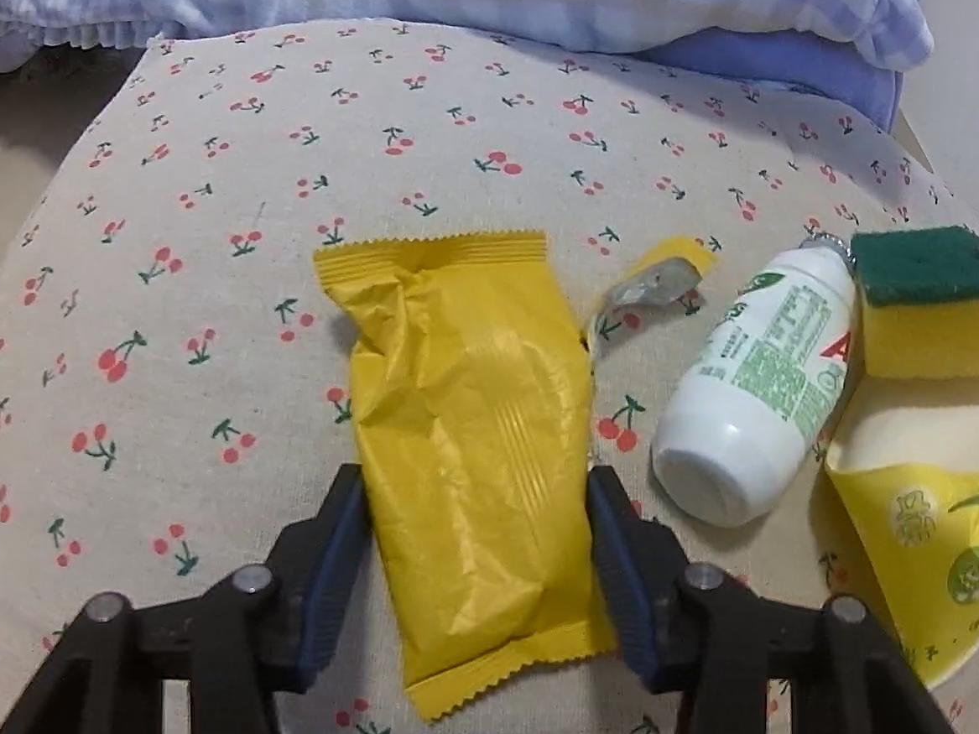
Operator: From the viewpoint of someone looking back toward the camera, is the yellow snack wrapper left of the white bottle located at 757,385? Format: JSON
Robot: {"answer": "no"}
Operator: Suppose a fan blew on the cherry-print cloth located at 203,293 from the side that faces away from the centre of the picture. Which way would it get pushed, left or right? Format: JSON
Robot: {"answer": "right"}
Operator: Hooking the white bottle located at 757,385 and towing it rightward across the picture would take it which way, toward the centre or away from the centre? Format: JSON
Robot: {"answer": "away from the centre"}
